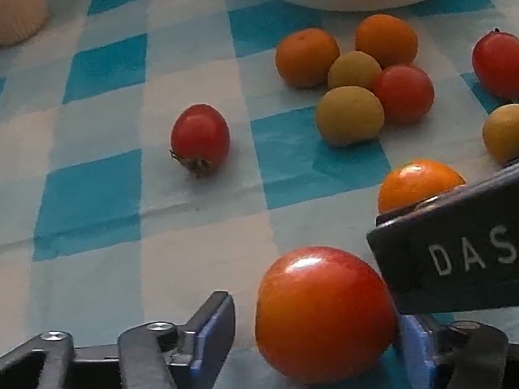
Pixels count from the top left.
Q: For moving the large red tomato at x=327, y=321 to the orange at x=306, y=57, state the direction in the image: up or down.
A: Up.
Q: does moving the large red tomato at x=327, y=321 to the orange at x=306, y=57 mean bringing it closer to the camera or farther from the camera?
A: Farther.
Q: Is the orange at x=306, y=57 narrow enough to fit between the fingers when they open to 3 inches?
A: Yep.
